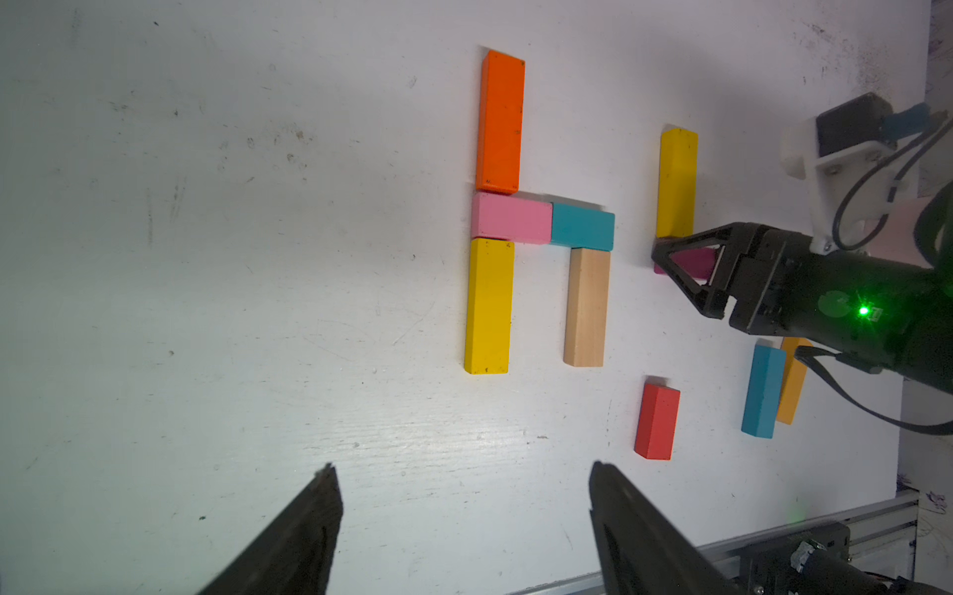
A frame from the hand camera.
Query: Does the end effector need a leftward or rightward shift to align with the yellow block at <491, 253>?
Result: right
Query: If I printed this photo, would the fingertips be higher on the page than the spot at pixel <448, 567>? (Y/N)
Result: Y
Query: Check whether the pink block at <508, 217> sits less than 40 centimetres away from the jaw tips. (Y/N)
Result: Y
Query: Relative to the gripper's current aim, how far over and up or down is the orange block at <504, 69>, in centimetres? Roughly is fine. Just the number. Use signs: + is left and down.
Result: [-2, -11]
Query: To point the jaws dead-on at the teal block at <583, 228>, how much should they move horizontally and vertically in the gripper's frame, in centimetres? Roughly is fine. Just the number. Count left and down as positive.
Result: [-9, -1]
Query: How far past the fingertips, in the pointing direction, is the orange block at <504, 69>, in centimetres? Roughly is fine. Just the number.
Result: 21
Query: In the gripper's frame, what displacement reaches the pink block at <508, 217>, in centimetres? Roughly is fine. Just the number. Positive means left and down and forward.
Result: [-3, -3, 17]
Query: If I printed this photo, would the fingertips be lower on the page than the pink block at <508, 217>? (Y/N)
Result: Y
